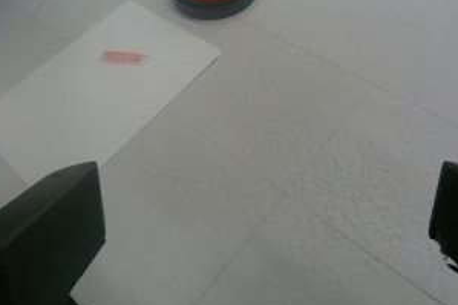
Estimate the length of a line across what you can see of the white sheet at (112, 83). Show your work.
Actual size ≈ 14.7 cm
Edge pixels: (9, 165), (181, 29)
Size in pixels = √((181 - 9)² + (165 - 29)²) = 219 px
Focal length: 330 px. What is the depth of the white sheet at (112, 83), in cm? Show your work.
Depth = focal length × actual size / size in pixels = 330 × 14.7 / 219 = 22.2 cm
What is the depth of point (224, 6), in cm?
23.9
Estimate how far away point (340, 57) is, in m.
0.218
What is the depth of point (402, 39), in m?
0.220
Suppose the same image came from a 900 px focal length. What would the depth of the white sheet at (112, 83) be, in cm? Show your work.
Depth = focal length × actual size / size in pixels = 900 × 14.7 / 219 = 60.4 cm
